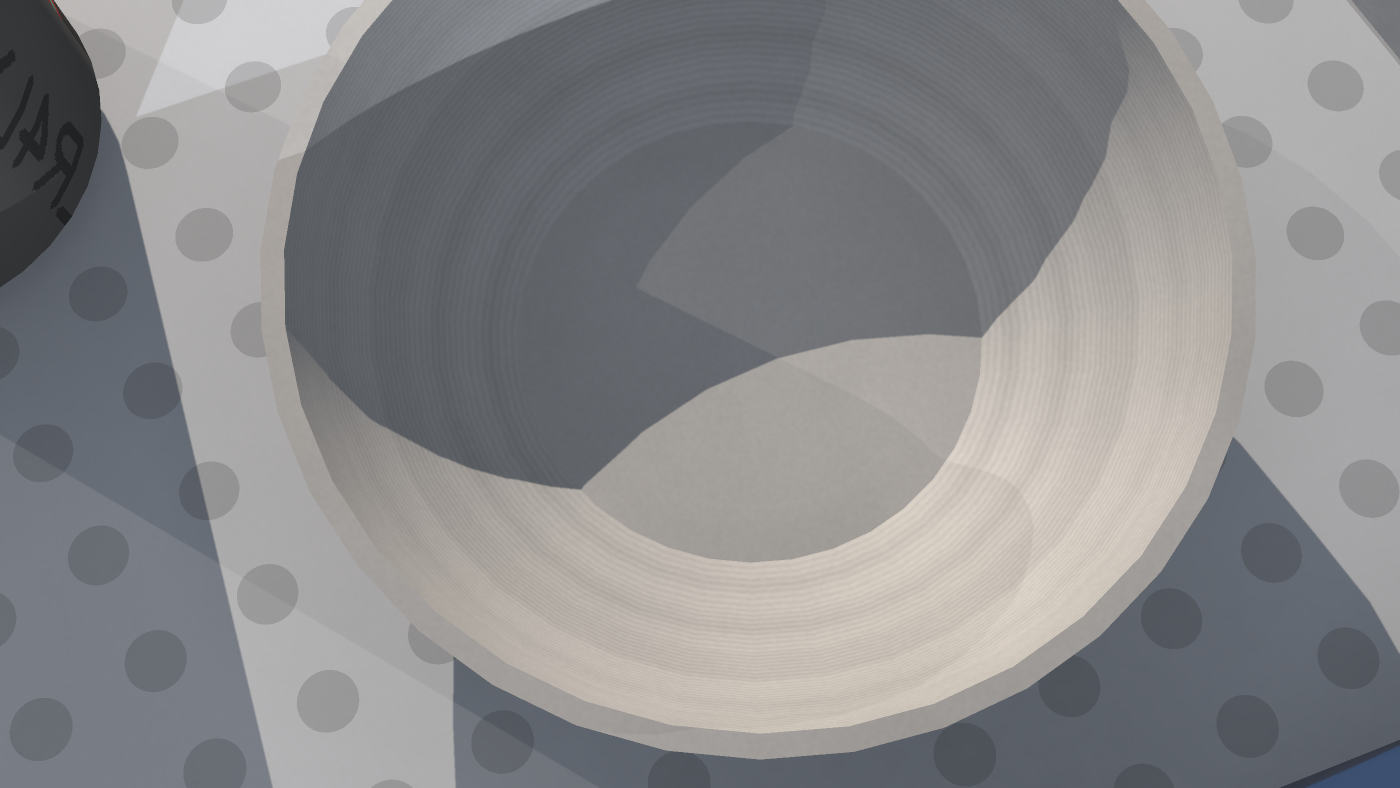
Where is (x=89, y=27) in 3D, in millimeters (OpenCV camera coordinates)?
(-95, -57, 273)

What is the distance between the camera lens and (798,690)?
22.1cm

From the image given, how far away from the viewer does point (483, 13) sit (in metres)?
0.245

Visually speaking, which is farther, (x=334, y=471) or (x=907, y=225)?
(x=907, y=225)

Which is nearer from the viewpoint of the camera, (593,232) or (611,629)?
(611,629)

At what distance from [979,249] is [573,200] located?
0.198 ft

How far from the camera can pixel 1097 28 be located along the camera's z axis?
238mm

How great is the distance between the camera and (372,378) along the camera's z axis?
234mm

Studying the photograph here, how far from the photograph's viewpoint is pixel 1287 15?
0.274 meters

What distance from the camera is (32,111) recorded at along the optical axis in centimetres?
23.7

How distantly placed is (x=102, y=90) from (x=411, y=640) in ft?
0.326

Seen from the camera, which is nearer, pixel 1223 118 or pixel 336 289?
pixel 336 289

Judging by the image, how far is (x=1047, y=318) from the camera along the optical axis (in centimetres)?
24.9

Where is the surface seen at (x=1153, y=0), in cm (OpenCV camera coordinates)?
(7.1, -6.2, 27.5)

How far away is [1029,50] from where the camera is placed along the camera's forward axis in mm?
247

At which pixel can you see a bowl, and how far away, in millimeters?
(758, 345), 254 millimeters

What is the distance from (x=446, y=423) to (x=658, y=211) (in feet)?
0.152

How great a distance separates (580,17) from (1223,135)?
0.300 feet
